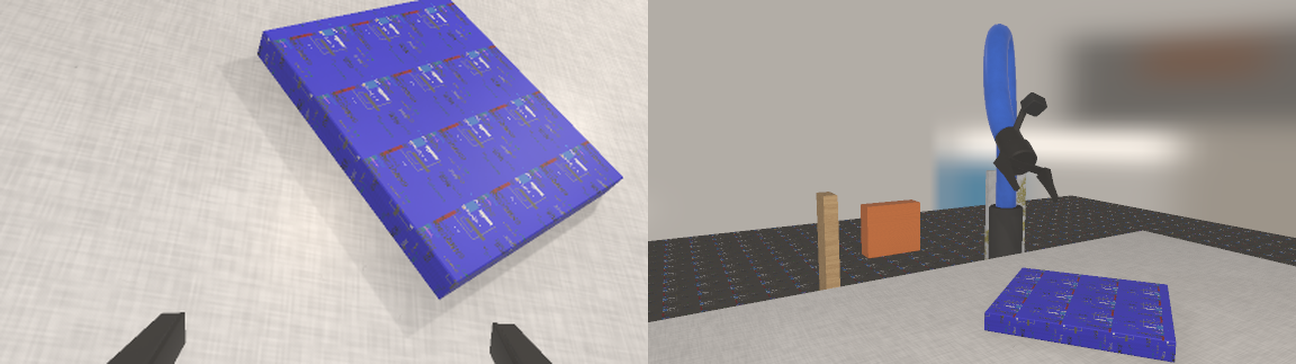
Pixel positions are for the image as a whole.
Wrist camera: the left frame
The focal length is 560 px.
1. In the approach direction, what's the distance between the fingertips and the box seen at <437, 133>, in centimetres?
21.3 cm.
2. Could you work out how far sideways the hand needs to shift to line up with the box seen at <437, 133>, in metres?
0.060 m right.
